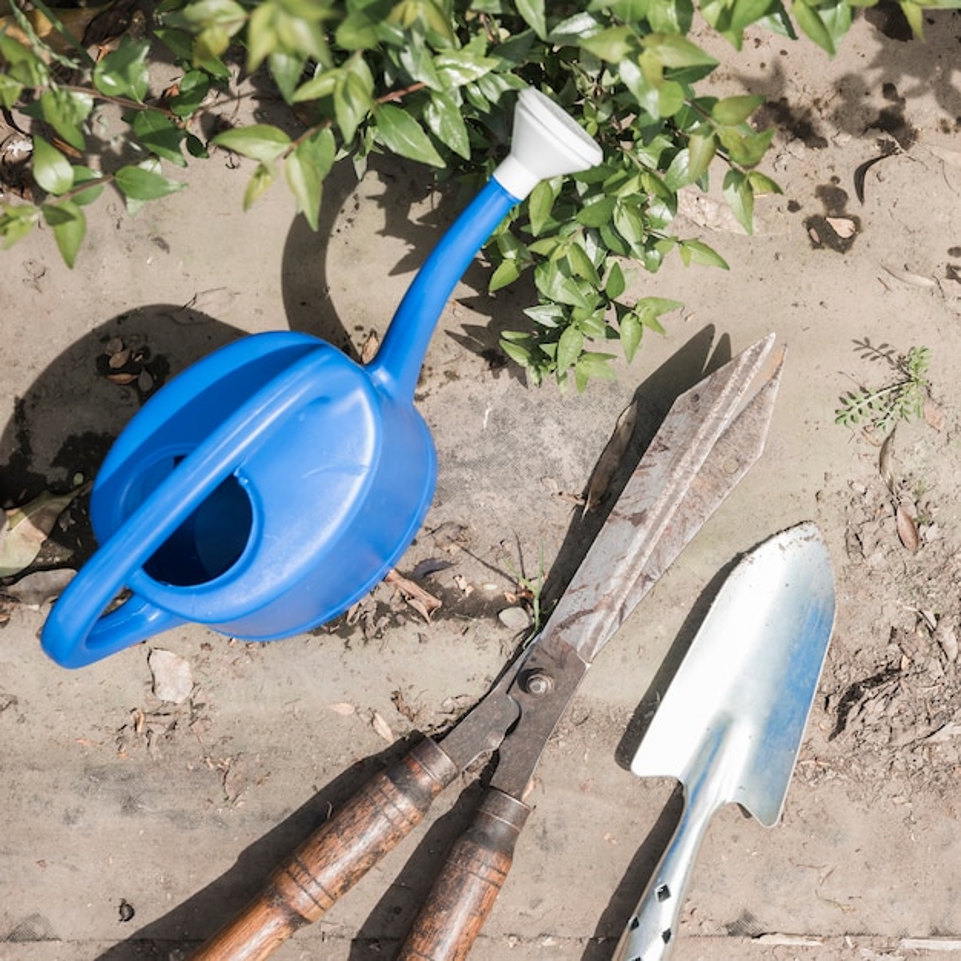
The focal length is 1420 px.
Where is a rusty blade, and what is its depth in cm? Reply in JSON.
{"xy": [668, 498], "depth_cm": 77.2}
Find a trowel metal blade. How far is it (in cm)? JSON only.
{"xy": [748, 680], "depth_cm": 80.2}
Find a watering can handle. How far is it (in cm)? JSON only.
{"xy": [165, 518], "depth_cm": 62.4}
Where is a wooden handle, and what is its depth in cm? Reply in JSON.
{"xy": [335, 857], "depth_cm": 75.4}
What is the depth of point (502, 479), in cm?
82.6
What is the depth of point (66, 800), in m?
0.820
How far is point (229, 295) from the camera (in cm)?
82.4
